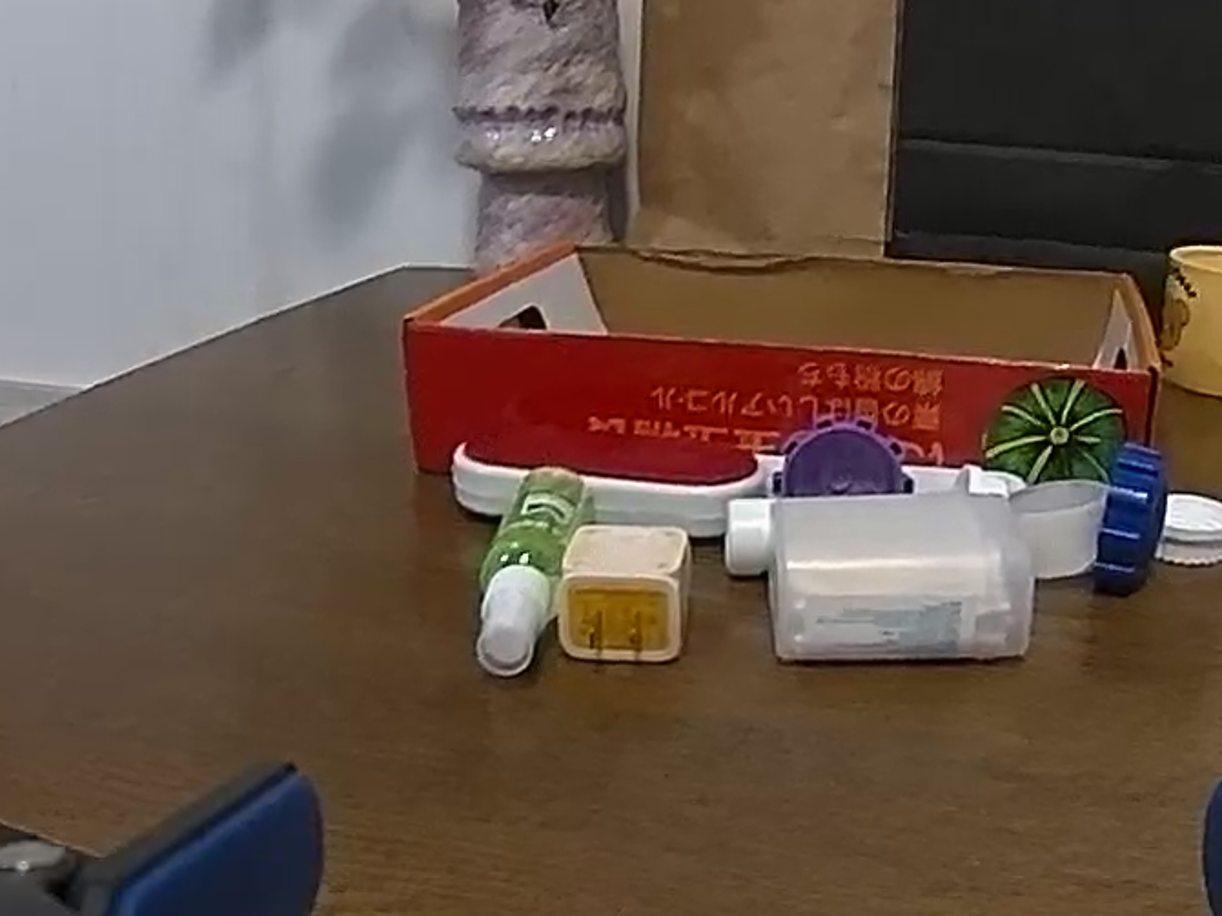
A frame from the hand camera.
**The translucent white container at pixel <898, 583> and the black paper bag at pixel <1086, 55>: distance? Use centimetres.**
Close to 54.9 cm.

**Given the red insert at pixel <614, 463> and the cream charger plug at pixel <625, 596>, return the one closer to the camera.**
Should be the cream charger plug.

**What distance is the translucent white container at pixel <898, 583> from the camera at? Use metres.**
About 0.441 m from the camera.

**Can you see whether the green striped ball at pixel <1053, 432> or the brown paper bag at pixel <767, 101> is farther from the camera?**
It's the brown paper bag.

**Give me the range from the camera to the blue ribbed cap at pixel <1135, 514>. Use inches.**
I'd say 19.2 in.

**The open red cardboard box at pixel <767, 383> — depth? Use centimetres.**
Somewhere near 57.0 cm.

